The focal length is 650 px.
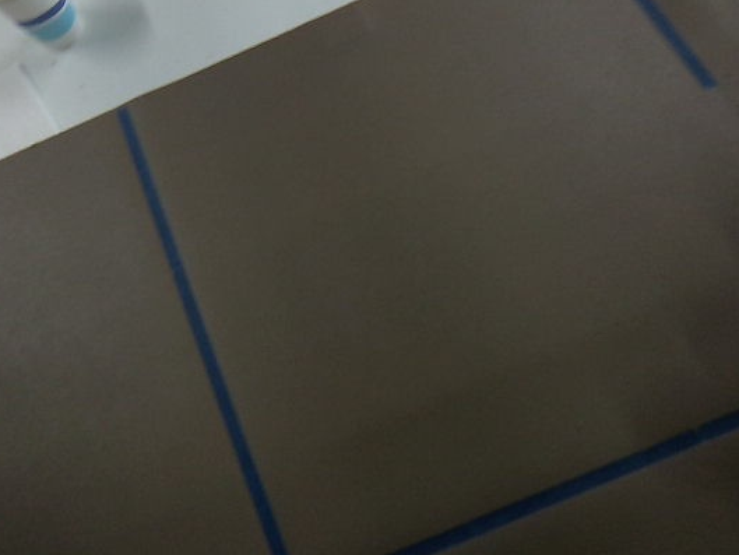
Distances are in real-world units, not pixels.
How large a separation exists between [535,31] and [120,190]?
33.5 cm

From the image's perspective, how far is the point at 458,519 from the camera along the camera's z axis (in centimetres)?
39.3

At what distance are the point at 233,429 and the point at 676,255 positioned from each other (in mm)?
312

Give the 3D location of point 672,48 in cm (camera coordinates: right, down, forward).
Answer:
(21.7, -16.4, 47.1)

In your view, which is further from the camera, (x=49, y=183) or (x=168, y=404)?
(x=49, y=183)

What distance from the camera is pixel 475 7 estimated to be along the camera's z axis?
1.655 feet

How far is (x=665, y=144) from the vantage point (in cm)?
44.9

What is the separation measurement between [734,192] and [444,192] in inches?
7.47

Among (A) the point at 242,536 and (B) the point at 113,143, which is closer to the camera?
(A) the point at 242,536

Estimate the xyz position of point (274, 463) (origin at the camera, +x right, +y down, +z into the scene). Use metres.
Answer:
(-0.061, 0.120, 0.418)

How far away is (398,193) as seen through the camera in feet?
1.522

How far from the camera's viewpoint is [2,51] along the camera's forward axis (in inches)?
32.00

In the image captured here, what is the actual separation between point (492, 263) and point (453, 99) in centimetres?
13.0

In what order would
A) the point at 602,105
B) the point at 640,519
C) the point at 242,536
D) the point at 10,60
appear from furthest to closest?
the point at 10,60 → the point at 602,105 → the point at 242,536 → the point at 640,519

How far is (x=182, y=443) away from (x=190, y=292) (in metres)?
0.105

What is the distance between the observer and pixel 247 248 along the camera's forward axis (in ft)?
1.531

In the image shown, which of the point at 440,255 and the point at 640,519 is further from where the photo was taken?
the point at 440,255

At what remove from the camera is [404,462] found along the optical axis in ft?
1.336

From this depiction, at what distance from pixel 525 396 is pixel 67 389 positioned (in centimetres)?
31.3

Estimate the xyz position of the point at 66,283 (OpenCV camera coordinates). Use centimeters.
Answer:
(-22.4, 0.4, 47.7)

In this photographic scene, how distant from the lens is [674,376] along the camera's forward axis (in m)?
0.402

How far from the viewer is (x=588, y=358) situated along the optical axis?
412mm

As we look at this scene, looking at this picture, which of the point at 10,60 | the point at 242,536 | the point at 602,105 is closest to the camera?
the point at 242,536
